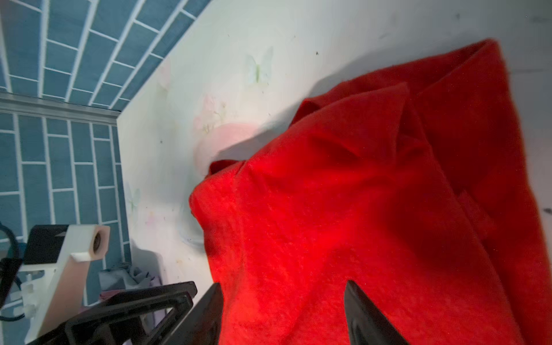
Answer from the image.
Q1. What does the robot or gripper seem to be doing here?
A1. It seems to be handling or folding a piece of fabric on a pale surface.

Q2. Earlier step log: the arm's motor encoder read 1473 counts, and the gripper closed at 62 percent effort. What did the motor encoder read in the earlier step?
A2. The motor encoder read 1473 counts.

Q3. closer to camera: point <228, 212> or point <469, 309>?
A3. Point <469, 309>

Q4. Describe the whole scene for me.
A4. A rumpled, partly folded red cloth lies on a white surface with faint pink and greenish marks. Blue-grey material with a pattern of white lines shows at the left, beyond the edge of the surface. Dark gripper fingers and a white device with a round opening are in the lower part of the view.

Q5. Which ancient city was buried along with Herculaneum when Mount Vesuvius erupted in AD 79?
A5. Pompeii

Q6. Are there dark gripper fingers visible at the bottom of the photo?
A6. Yes, two dark fingertips can be seen along the bottom edge.

